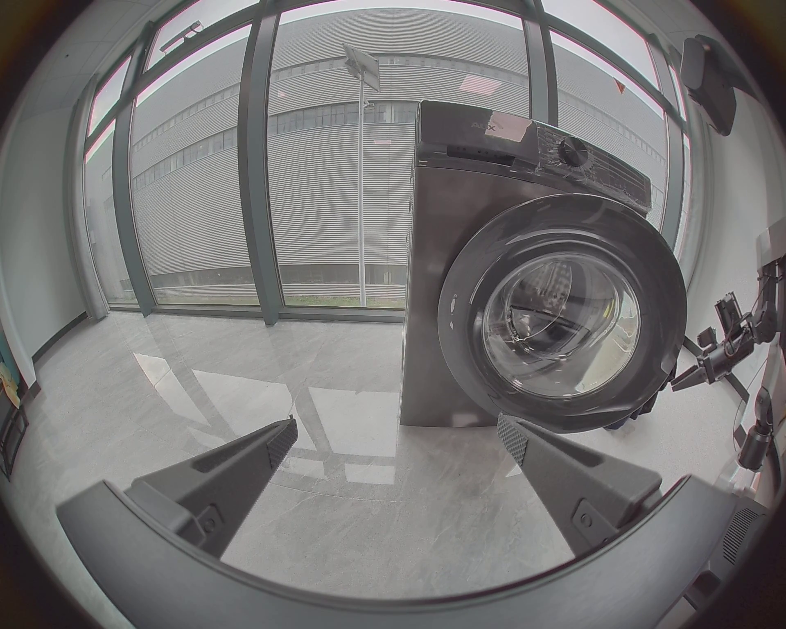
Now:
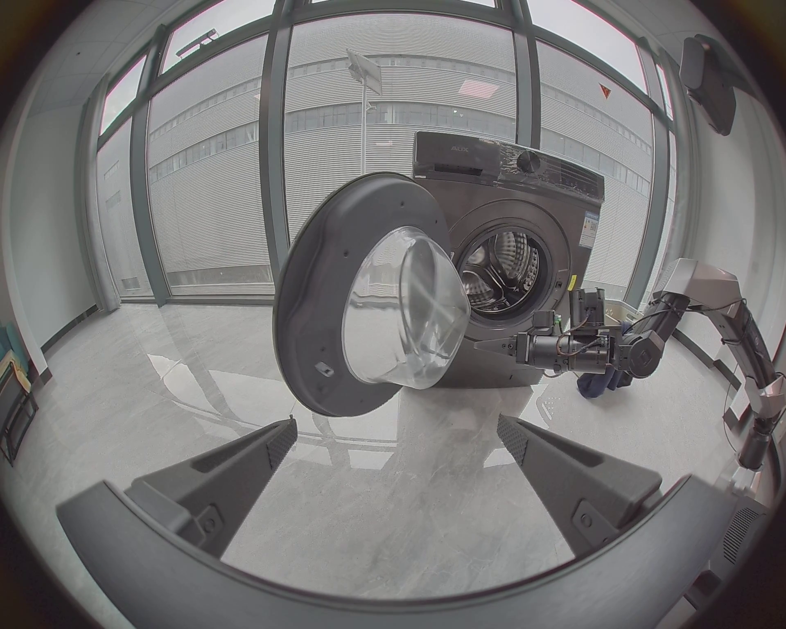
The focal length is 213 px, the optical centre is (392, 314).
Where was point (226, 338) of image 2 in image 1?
[207, 357]
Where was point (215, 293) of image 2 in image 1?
[200, 303]
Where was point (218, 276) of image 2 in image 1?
[202, 285]
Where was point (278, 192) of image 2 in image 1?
[261, 192]
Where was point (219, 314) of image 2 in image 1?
[202, 327]
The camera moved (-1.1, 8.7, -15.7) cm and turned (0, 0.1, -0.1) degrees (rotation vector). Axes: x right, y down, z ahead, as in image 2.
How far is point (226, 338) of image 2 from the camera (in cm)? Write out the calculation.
Match in image 1: (207, 357)
Lens distortion: too large to triangulate
Depth by eye: about 105.5 cm
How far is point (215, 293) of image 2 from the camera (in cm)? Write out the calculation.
Match in image 1: (200, 303)
Lens distortion: too large to triangulate
Depth by eye: about 144.7 cm
